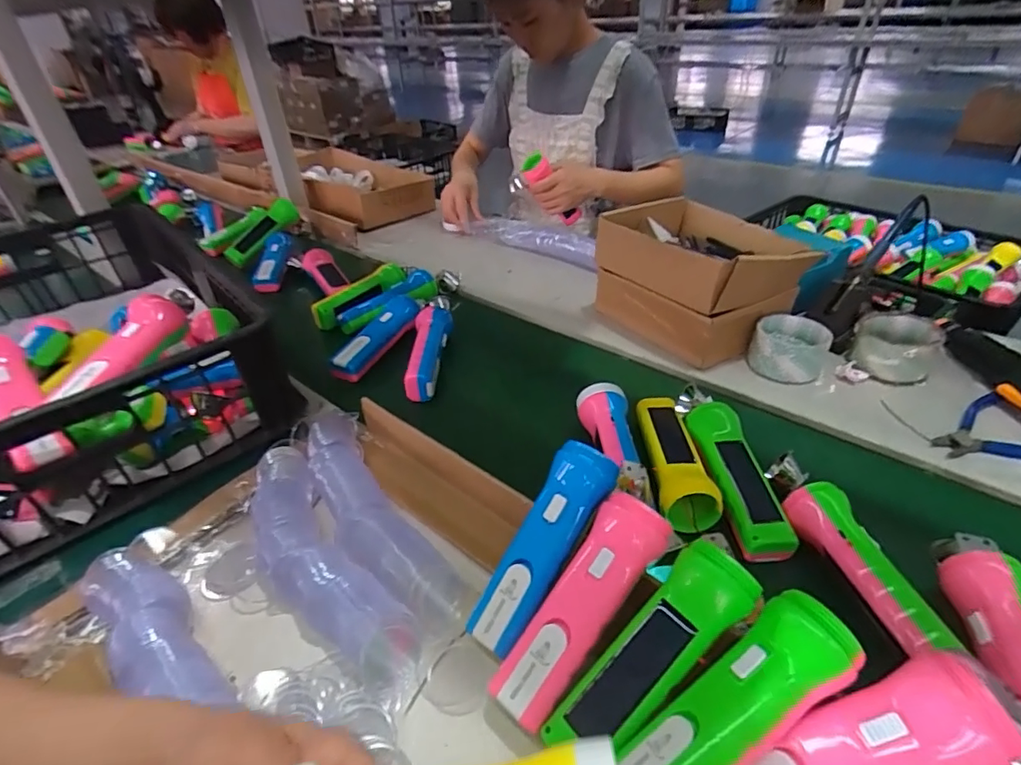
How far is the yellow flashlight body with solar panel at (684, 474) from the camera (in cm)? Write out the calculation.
Edge pixels: (639, 401), (705, 532)
True span ≈ 14.2 cm
Apparent span = √((705 − 639)² + (532 − 401)²) = 147 px
Focal length ≈ 520 px
Depth = focal length × true span / apparent span = 520 × 14.2 / 147 = 50.2 cm
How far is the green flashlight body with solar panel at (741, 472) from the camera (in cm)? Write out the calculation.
Edge pixels: (700, 403), (777, 561)
True span ≈ 16.1 cm
Apparent span = √((777 − 700)² + (561 − 403)²) = 176 px
Depth = focal length × true span / apparent span = 520 × 16.1 / 176 = 47.6 cm
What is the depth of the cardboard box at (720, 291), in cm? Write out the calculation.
Edge pixels: (597, 225), (793, 306)
True span ≈ 29.1 cm
Apparent span = √((793 − 597)² + (306 − 225)²) = 212 px
Depth = focal length × true span / apparent span = 520 × 29.1 / 212 = 71.4 cm
